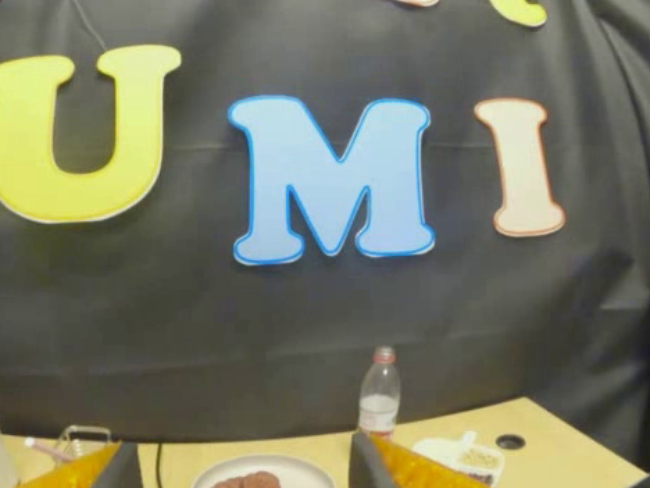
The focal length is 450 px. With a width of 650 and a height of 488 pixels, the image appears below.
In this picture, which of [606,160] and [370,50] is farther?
[606,160]

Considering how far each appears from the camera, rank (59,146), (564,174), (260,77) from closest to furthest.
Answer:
(59,146), (260,77), (564,174)

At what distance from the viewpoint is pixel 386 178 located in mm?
795

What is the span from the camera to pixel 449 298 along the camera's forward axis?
0.830 metres

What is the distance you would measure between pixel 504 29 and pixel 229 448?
1209 mm

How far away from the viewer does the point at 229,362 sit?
0.747 metres

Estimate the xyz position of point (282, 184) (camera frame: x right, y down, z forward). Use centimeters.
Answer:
(-7.1, -11.6, 75.0)

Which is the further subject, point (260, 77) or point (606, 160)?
point (606, 160)

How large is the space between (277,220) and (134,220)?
9.57 inches

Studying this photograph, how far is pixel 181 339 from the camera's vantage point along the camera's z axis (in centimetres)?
71.9

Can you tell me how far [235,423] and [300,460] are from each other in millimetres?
187

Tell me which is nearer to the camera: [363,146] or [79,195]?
[79,195]

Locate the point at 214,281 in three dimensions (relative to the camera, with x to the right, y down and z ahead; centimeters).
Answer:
(-18.6, 7.3, 73.1)

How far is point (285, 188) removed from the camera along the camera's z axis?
75.2 cm

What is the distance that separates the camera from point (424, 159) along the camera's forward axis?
2.667 feet

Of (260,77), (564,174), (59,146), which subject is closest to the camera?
(59,146)

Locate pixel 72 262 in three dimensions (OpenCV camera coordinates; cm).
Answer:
(-41.7, 3.4, 65.2)

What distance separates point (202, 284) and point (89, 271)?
0.641ft

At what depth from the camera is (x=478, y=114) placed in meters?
0.852

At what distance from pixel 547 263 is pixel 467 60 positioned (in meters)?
0.520

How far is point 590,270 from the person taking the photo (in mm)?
893

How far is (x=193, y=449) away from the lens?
681 millimetres

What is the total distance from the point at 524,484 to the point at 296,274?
0.566 metres
